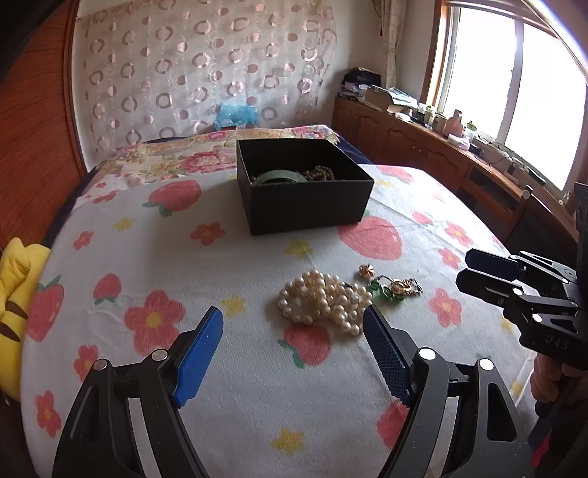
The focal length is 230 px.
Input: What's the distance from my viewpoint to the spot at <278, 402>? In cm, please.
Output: approx. 11.9 cm
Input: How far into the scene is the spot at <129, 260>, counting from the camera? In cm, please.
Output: approx. 18.0 cm
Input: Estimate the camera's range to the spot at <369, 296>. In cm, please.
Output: approx. 16.8 cm
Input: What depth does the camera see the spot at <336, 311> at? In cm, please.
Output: approx. 15.8 cm
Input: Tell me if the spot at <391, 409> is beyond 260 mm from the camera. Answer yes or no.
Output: no
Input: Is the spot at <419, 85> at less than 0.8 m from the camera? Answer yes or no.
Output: no
